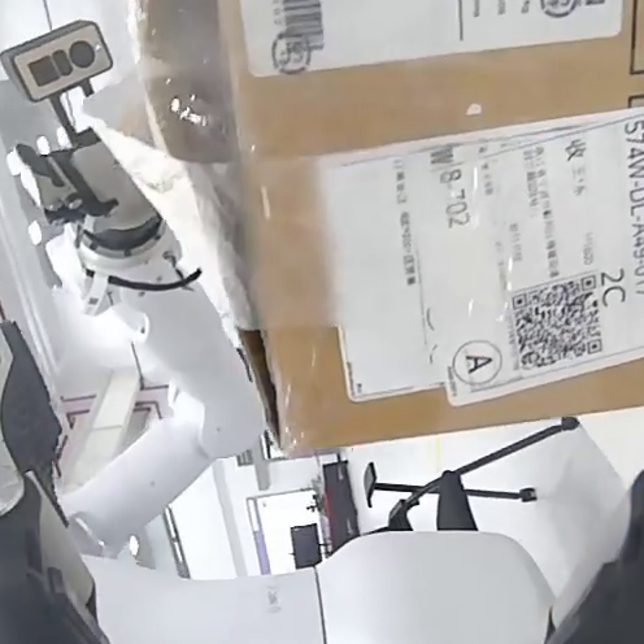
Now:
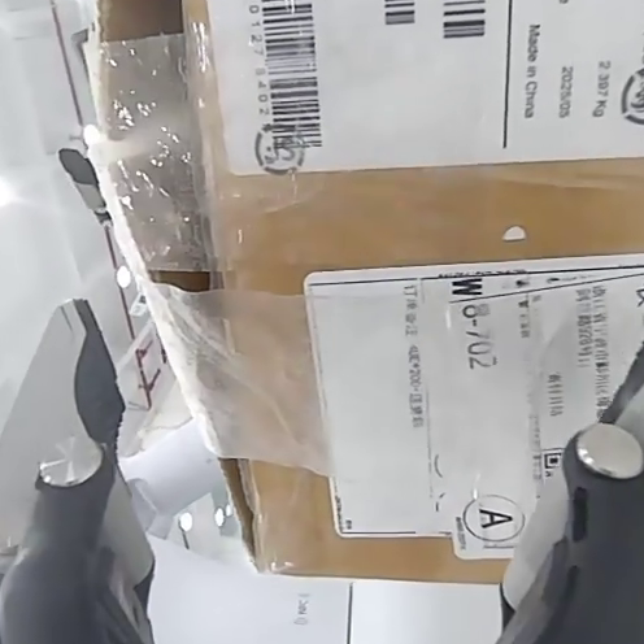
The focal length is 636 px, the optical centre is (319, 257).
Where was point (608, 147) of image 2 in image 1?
[534, 35]
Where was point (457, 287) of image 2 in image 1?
[434, 158]
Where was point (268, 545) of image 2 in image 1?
[289, 420]
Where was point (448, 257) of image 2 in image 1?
[425, 133]
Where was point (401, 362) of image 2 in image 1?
[396, 228]
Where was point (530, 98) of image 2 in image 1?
[476, 1]
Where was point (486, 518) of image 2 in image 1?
[471, 363]
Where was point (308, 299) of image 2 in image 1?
[320, 178]
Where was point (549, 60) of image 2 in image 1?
out of view
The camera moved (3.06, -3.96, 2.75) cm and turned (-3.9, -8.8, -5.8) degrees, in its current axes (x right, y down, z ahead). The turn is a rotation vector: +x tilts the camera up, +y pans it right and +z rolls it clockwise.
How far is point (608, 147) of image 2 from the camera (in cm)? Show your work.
Match in image 1: (534, 35)
Lens distortion: too large to triangulate
Depth by eye ~ 11.9 cm
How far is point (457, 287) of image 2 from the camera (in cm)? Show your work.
Match in image 1: (434, 158)
Lens distortion: small
Without the rotation = (434, 158) rotated by (3.9, 8.8, 5.8) degrees = (553, 126)
Parallax in y = 126 - 287 = -161 px
Pixels from centre = 126 - 257 = -131 px
Depth = (focal length * move down - pixels from centre * move ahead) / parallax = (636 * (-3.96) - (-131) * 2.75) / (-161) = (-2518.56 - (-360.25)) / (-161) = -2158.31 / (-161) = 13.4 cm
